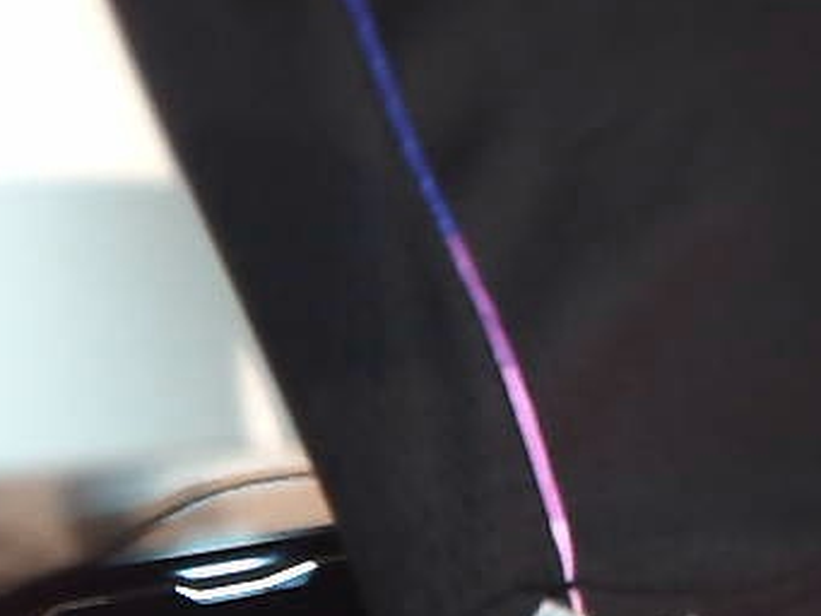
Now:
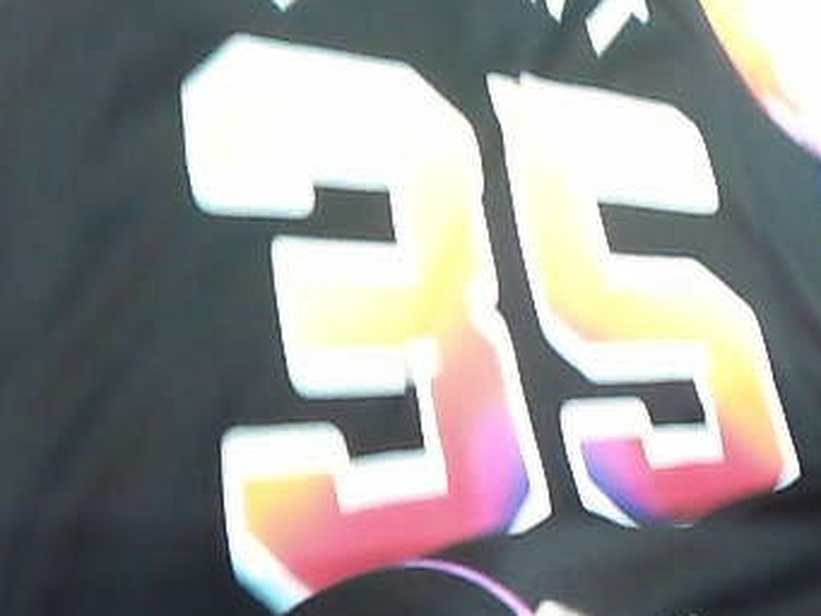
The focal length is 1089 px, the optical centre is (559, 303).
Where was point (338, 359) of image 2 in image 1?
out of view
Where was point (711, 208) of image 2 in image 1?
out of view
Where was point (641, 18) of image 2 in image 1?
out of view
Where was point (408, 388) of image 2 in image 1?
out of view
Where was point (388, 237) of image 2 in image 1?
out of view
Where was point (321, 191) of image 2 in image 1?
out of view
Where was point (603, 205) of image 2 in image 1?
out of view
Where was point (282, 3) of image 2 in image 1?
out of view
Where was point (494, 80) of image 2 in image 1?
out of view
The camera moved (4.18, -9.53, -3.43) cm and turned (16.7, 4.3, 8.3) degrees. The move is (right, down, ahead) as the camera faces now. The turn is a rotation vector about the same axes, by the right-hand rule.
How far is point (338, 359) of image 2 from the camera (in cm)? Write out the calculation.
In image 1: out of view, so can't triangulate
Depth by eye ≈ 32.9 cm
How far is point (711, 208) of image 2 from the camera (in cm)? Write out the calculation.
In image 1: out of view, so can't triangulate
Depth by eye ≈ 45.7 cm
